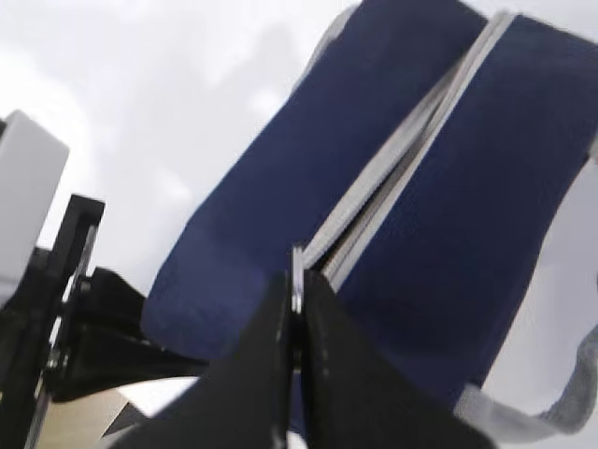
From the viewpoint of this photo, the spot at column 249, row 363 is 7.8 cm away.
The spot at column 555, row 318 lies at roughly 35.0 cm from the camera.
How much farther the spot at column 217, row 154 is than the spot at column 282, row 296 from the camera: 32.1 cm.
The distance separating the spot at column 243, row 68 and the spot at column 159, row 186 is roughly 13.9 cm.
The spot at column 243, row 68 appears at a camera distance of 44.4 cm.
